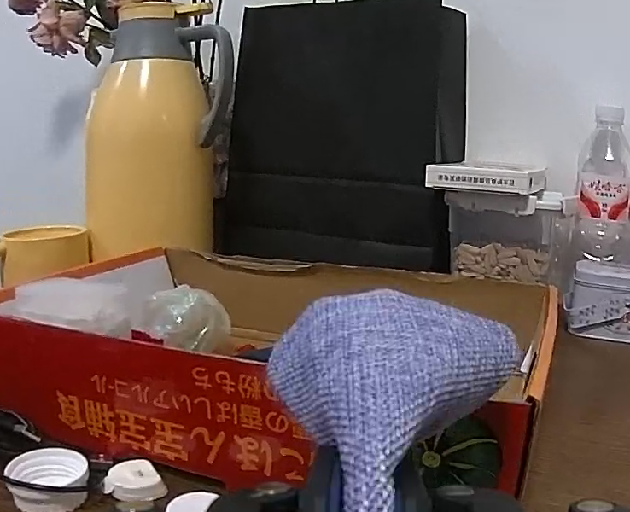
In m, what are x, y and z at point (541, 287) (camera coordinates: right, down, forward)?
(0.159, 0.020, 0.426)

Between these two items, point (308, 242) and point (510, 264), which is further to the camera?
point (308, 242)

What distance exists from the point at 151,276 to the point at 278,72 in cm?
30.2

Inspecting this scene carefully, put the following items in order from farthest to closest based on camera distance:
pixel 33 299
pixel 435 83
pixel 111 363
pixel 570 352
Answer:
pixel 435 83
pixel 570 352
pixel 33 299
pixel 111 363

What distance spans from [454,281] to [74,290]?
0.262m

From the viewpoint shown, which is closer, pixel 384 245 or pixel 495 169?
pixel 495 169

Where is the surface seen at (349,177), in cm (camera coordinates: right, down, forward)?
(3.6, -8.3, 66.4)

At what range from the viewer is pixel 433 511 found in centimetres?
9.7

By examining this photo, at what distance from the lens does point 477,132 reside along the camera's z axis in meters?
0.706

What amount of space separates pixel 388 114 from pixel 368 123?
25mm

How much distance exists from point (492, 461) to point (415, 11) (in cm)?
49.7

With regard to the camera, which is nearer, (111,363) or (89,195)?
(111,363)

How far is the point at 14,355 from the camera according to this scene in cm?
32.2

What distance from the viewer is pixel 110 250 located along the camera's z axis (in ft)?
2.040

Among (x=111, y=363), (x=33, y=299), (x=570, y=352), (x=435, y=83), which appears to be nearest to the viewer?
(x=111, y=363)

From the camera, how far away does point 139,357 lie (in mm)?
284

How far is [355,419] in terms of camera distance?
4.78 inches

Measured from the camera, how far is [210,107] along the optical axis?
0.652 metres

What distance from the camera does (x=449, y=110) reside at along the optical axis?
63.4 centimetres

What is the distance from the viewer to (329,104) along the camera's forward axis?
26.35 inches

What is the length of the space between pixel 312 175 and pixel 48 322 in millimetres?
412

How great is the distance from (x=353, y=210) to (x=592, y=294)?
0.845 ft

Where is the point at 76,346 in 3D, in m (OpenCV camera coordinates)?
(-0.119, 0.043, 0.299)
